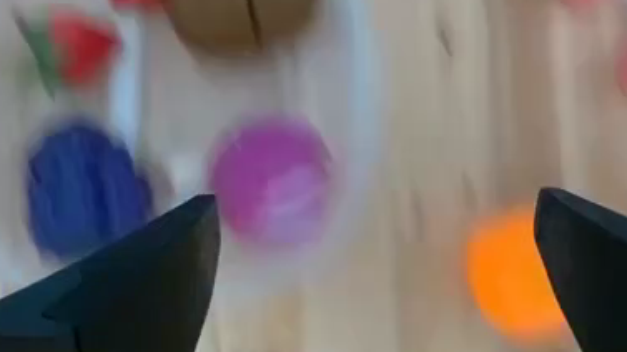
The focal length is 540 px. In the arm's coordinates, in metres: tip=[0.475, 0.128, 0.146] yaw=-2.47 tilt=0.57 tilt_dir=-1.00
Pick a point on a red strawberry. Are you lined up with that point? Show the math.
Red strawberry: at (75, 44)
Spot straight below the gripper: (329, 231)
Error right in the picture ~ -0.109 m
Error up in the picture ~ 0.076 m
Picture right, in the arm's axes = (cos(yaw), sin(yaw)) = (cos(-2.47), sin(-2.47)) = (-0.783, -0.622)
Picture up, in the arm's axes = (-sin(yaw), cos(yaw)) = (0.622, -0.783)
Move = error right * picture right + error up * picture up = -0.109 * (-0.783, -0.622) + 0.076 * (0.622, -0.783) = (0.133, 0.008) m
Goal = tip + move = (0.475, 0.128) + (0.133, 0.008) = (0.608, 0.136) m
Distance to move = sqrt(0.133**2 + 0.008**2) = 0.133 m
Lined up (within 0.02 m)? 0.133 >= 0.02, so no
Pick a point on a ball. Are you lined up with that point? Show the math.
Ball: at (271, 166)
Spot straight below the gripper: (329, 231)
Error right in the picture ~ -0.025 m
Error up in the picture ~ 0.023 m
Picture right, in the arm's axes = (cos(yaw), sin(yaw)) = (cos(-2.47), sin(-2.47)) = (-0.783, -0.622)
Picture up, in the arm's axes = (-sin(yaw), cos(yaw)) = (0.622, -0.783)
Move = error right * picture right + error up * picture up = -0.025 * (-0.783, -0.622) + 0.023 * (0.622, -0.783) = (0.034, -0.002) m
Goal = tip + move = (0.475, 0.128) + (0.034, -0.002) = (0.509, 0.126) m
Distance to move = sqrt(0.034**2 + (-0.002)**2) = 0.034 m
Lined up (within 0.02 m)? 0.034 >= 0.02, so no
